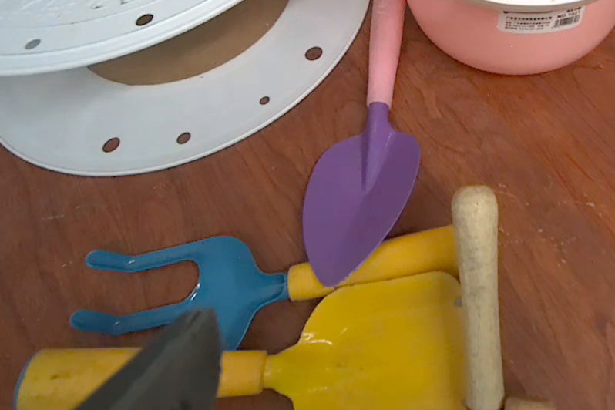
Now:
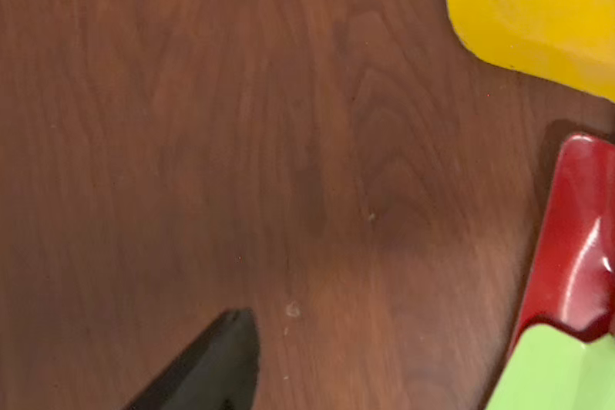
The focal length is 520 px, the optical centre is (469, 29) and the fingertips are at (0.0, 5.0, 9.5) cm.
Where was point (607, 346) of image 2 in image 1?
out of view
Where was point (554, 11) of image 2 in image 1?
[381, 382]
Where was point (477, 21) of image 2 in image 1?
out of view
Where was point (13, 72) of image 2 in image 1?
out of view
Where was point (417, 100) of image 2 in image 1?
out of view
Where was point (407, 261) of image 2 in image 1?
out of view
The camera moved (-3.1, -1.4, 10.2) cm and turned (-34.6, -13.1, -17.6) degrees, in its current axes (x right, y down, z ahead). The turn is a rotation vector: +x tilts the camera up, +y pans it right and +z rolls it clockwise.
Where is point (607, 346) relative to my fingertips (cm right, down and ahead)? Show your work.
In image 1: out of view, so can't triangulate
Depth by eye ≈ 18.0 cm
Right of the camera ≈ 4.8 cm
Down from the camera ≈ 10.3 cm
From the fingertips = (right, down, depth) - fingertips = (4.8, 10.3, 18.0) - (0.0, 5.0, 9.5) = (4.8, 5.3, 8.5) cm
Would the fingertips close on that exact spot? no
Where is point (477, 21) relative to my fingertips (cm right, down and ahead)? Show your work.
In image 1: out of view, so can't triangulate
Depth by eye ≈ 19.9 cm
Right of the camera = (x - centre x) × depth / focal length = (477 - 469) × 19.9 / 520 = 0.3 cm
Down from the camera = (y - centre y) × depth / focal length = (21 - 29) × 19.9 / 520 = -0.3 cm
From the fingertips = (right, down, depth) - fingertips = (0.3, -0.3, 19.9) - (0.0, 5.0, 9.5) = (0.3, -5.3, 10.4) cm
Would the fingertips close on that exact spot? no
